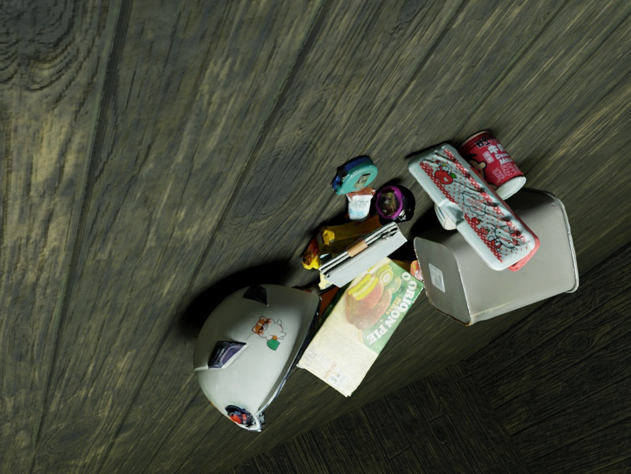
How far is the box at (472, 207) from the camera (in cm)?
85.1
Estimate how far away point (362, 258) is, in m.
0.881
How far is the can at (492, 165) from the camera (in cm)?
89.9
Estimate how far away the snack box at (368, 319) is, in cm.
106.1
